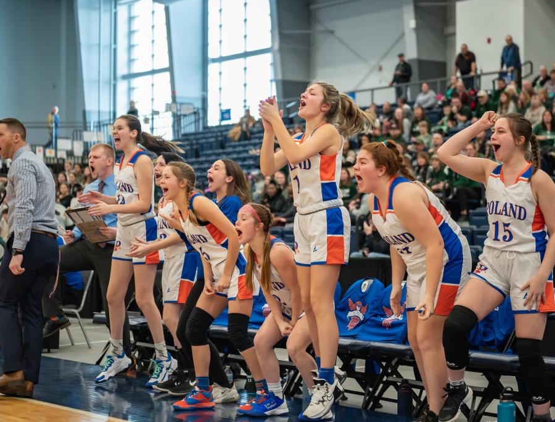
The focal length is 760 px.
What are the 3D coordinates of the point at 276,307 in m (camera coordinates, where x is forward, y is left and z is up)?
(4.41, 0.01, -0.56)

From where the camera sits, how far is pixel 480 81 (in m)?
16.5

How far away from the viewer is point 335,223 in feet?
13.5

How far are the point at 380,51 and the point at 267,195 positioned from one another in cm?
1083

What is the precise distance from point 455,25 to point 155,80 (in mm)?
12170

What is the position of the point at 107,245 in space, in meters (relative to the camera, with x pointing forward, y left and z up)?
(5.89, 1.32, -0.27)

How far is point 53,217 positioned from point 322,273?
196 cm

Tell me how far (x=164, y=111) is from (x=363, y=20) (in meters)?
6.41

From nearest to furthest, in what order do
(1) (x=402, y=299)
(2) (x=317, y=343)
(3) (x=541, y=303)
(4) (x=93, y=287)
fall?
(3) (x=541, y=303), (2) (x=317, y=343), (1) (x=402, y=299), (4) (x=93, y=287)

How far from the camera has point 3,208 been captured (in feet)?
40.6

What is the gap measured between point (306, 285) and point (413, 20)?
53.4 feet

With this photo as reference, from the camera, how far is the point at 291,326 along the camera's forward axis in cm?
432

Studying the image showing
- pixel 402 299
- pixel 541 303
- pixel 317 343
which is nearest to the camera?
pixel 541 303

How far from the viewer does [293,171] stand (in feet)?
14.0

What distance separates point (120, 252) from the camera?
5417mm

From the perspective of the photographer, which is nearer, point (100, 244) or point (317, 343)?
point (317, 343)

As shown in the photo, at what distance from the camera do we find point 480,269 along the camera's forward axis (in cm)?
374

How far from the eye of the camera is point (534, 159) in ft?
12.2

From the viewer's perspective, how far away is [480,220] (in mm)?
9354

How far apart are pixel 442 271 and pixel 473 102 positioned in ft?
35.2

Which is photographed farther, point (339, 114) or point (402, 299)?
point (402, 299)

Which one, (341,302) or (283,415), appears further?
(341,302)

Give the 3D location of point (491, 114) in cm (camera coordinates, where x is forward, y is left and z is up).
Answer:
(381, -107, 48)
